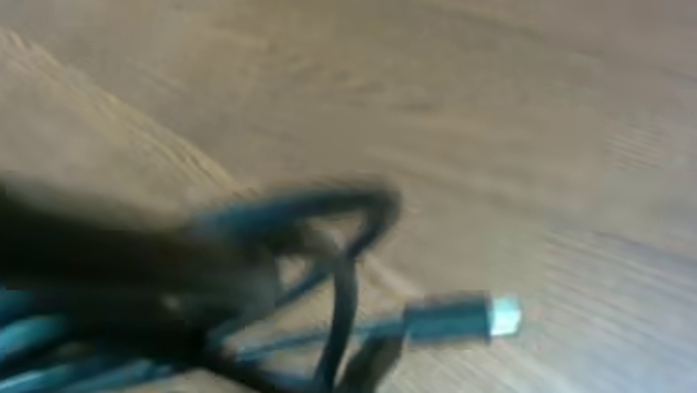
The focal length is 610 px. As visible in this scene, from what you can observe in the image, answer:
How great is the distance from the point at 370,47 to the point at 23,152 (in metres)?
0.385

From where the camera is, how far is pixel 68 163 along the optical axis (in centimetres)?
57.8

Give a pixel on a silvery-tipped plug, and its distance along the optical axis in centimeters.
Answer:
(501, 317), 35.7 centimeters

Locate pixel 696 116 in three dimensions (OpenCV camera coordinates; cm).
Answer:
(20.9, -4.8, 38.3)

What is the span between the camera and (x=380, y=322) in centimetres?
38.0

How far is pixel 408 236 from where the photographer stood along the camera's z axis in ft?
1.330

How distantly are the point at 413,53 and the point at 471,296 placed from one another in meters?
0.213

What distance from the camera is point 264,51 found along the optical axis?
22.00 inches

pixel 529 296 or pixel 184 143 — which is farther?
pixel 184 143

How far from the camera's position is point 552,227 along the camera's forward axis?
0.376 metres

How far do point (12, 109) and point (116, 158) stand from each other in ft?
0.702

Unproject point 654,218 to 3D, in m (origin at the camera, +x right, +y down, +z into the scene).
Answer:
(0.173, 0.012, 0.359)

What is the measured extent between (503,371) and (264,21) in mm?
396

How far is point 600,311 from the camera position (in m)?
0.341

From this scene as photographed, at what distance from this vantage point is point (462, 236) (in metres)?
0.392

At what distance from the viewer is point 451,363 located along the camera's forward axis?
1.156ft

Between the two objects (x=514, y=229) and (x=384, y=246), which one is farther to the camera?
(x=384, y=246)
